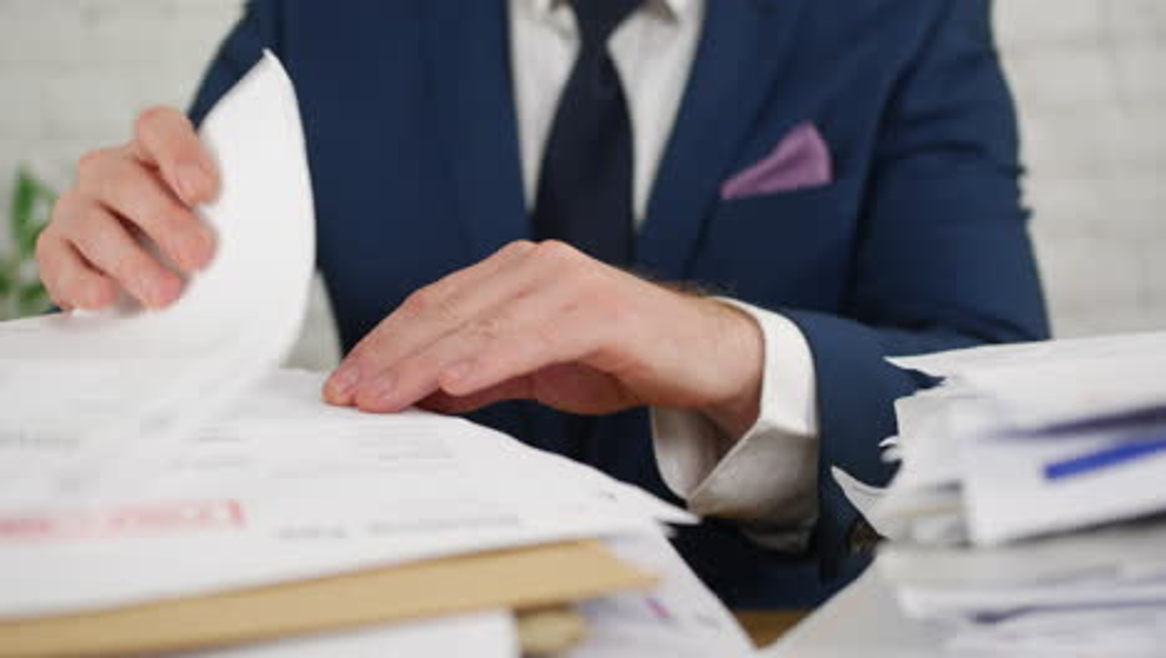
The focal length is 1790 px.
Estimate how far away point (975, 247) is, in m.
1.030
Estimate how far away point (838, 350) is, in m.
0.797
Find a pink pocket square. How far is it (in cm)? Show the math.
Pixel: (786, 168)
Opposite edges: (721, 195), (828, 148)
Apparent span = sqrt((828 - 721)^2 + (195 - 148)^2) = 117 px
Physical span: about 7.3 cm
Depth = focal length * physical span / apparent span = 1790 * 7.3 / 117 = 111.7 cm
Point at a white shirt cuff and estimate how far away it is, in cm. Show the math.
Pixel: (758, 454)
Opposite edges: (733, 517), (788, 320)
Apparent span = sqrt((788 - 733)^2 + (517 - 320)^2) = 205 px
Physical span: about 9.0 cm
Depth = focal length * physical span / apparent span = 1790 * 9.0 / 205 = 78.6 cm
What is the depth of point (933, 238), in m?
1.047
